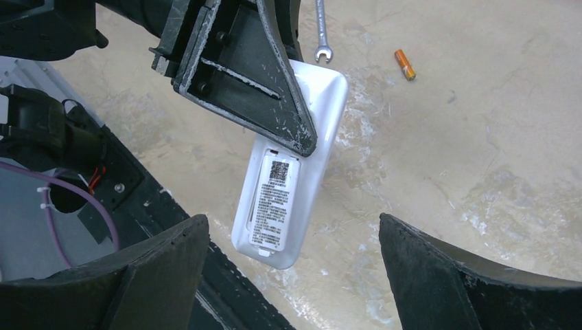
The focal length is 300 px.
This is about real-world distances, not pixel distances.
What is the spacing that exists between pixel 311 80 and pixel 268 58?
1.09 inches

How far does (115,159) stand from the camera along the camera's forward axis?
17.91 inches

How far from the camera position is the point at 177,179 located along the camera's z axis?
42.9 cm

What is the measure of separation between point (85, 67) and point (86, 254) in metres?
0.323

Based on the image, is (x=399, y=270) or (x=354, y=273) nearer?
(x=399, y=270)

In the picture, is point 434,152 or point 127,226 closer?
point 434,152

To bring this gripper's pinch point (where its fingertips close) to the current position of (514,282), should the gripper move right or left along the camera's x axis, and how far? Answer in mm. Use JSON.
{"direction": "right", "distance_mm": 49}

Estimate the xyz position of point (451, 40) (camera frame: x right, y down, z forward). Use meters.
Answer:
(0.199, -0.164, 0.379)

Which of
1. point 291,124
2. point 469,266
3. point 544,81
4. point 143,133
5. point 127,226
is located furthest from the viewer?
point 143,133

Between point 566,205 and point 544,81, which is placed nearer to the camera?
point 566,205

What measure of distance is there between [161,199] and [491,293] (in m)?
0.437

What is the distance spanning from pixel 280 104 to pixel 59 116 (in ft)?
1.193

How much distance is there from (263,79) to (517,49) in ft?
1.167

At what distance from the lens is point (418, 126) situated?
14.38 inches

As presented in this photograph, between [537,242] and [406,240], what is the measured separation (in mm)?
296

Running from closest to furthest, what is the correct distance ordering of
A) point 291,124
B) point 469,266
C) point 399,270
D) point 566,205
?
point 469,266 → point 399,270 → point 291,124 → point 566,205

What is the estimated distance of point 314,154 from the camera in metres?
0.178

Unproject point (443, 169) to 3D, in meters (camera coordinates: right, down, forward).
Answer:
(0.172, 0.000, 0.348)

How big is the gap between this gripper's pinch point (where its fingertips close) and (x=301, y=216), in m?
0.039

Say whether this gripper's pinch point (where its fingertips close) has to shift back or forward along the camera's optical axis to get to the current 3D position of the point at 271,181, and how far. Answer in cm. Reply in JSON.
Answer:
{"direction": "forward", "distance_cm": 3.0}

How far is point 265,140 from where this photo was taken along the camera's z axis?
0.184 metres

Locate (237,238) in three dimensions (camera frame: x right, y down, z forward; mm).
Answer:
(-39, 46, 196)

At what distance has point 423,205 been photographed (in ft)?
1.131

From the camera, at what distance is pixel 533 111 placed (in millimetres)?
338

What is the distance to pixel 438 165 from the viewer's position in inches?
13.79

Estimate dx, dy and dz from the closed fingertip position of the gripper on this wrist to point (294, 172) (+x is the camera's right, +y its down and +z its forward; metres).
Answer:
(0.001, -0.024, 0.027)

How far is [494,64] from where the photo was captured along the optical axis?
0.360 metres
